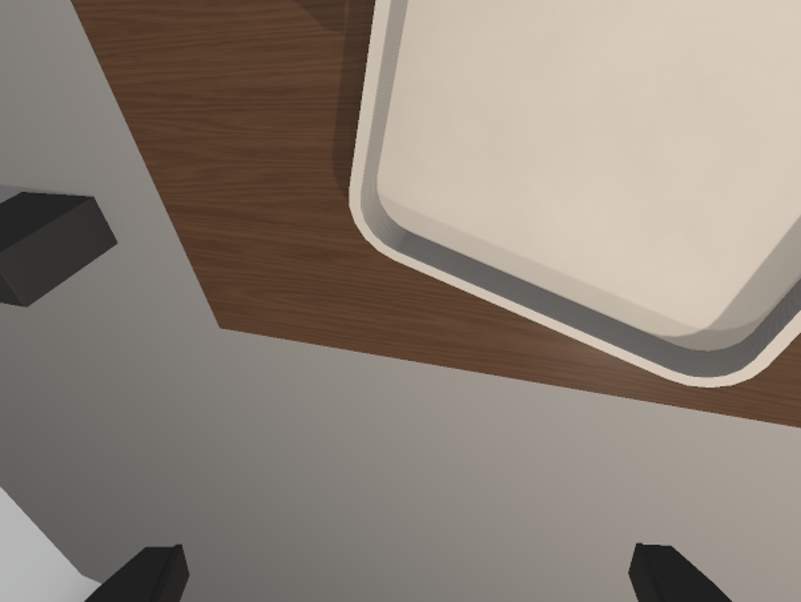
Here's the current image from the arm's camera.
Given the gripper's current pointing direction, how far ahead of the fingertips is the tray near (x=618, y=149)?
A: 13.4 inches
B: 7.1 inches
B
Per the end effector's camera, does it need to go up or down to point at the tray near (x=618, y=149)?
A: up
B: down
A
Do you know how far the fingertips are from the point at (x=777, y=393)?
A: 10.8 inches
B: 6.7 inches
A
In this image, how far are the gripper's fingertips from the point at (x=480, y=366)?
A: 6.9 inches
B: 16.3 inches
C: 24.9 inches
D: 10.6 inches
D
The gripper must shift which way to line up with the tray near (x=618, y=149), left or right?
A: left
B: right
B
